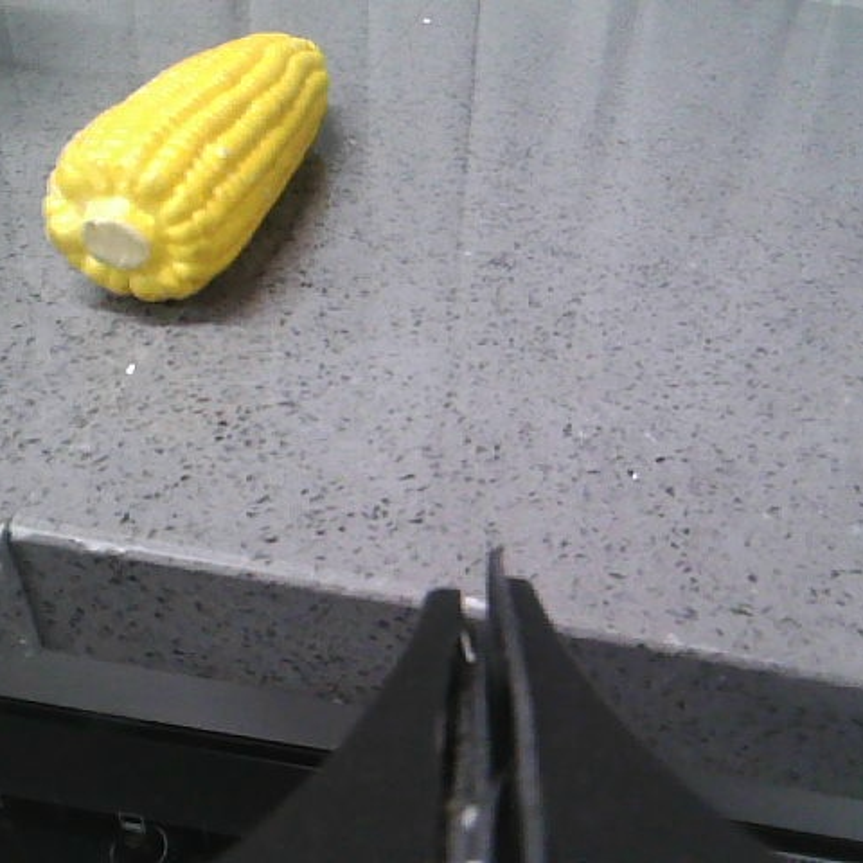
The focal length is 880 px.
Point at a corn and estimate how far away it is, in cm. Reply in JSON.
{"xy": [160, 189], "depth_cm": 22.7}
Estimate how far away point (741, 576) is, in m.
0.19
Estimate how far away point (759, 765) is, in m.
0.19
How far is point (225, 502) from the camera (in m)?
0.19
